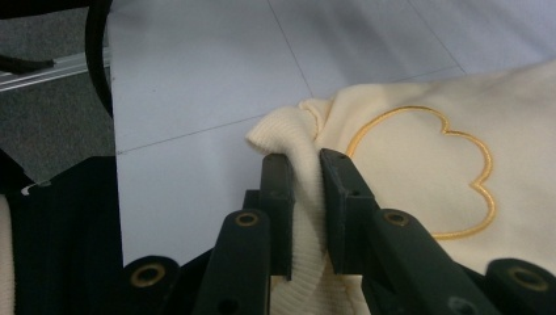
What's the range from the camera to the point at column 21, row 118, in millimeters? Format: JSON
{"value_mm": 908}
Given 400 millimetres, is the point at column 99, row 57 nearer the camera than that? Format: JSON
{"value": true}
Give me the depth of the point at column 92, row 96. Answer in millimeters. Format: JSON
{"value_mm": 947}
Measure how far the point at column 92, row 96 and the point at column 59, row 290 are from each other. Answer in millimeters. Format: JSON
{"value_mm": 952}
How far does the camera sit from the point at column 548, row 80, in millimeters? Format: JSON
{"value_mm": 162}
